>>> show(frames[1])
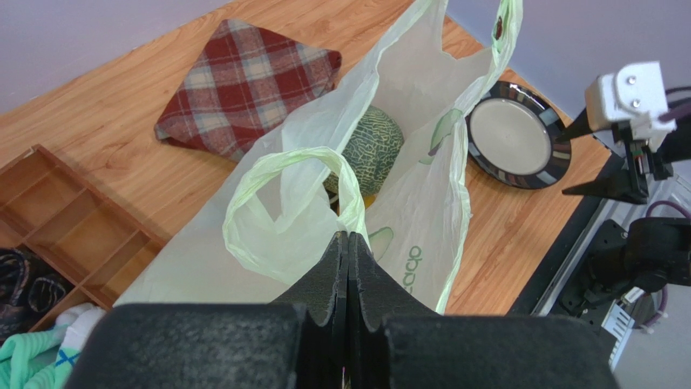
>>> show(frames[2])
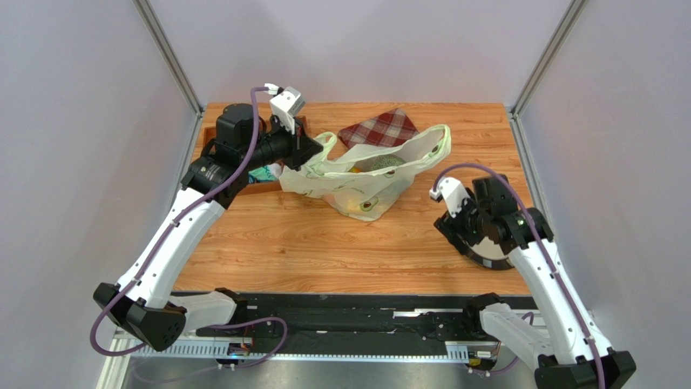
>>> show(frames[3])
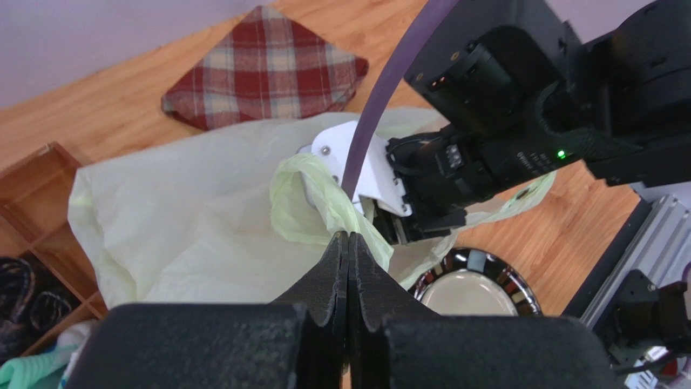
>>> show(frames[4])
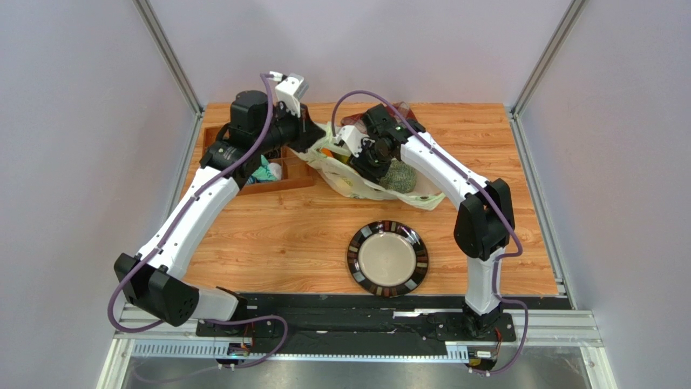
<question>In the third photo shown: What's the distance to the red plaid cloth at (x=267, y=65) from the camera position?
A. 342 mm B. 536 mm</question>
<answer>B</answer>
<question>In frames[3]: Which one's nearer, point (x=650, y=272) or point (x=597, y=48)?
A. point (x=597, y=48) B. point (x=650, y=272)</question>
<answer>A</answer>
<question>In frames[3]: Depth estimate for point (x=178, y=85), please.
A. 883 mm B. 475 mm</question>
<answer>B</answer>
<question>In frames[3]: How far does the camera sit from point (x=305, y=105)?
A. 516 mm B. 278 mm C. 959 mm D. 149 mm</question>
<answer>A</answer>
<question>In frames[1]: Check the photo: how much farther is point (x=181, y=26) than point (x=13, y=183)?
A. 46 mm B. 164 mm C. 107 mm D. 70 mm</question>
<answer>B</answer>
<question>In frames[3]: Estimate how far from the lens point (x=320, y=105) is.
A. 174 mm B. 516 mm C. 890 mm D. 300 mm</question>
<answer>B</answer>
